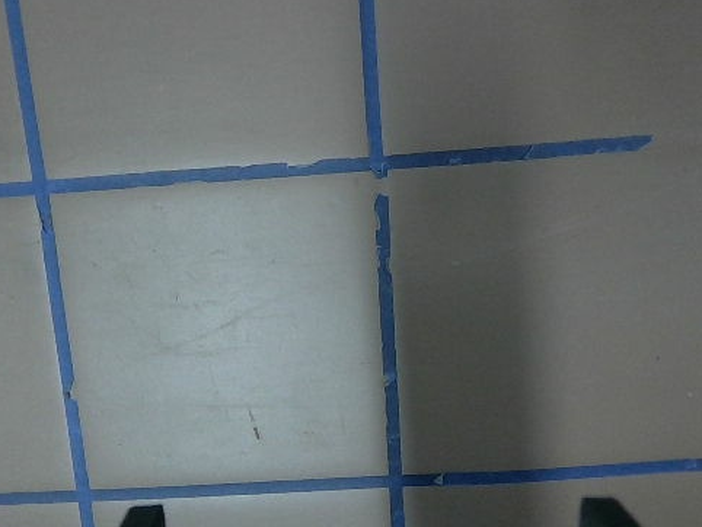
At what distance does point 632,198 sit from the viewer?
1.568 feet

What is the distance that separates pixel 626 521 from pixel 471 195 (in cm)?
35.7

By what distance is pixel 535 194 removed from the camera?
47.6cm

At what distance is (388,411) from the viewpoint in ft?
1.65

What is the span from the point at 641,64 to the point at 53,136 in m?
0.40

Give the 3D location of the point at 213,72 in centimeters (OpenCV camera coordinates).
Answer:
(-9.4, -13.1, 45.9)

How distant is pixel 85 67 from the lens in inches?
17.97

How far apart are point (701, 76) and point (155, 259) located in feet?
1.29

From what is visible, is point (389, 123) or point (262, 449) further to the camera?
point (262, 449)

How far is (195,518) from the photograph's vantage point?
516 mm

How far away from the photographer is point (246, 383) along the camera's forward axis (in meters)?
0.50

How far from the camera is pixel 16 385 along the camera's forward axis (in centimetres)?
49.5

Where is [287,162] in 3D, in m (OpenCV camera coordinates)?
(-0.044, -0.071, 0.470)

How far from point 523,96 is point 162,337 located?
0.31 metres

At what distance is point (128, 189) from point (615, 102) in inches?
13.37

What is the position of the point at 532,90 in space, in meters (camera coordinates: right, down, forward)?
(0.122, -0.116, 0.464)

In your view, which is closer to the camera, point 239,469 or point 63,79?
point 63,79

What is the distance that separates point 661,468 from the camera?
51.3 cm

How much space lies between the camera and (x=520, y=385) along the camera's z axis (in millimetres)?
500

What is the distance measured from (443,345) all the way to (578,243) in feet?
0.39

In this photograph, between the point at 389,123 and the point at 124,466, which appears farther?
the point at 124,466
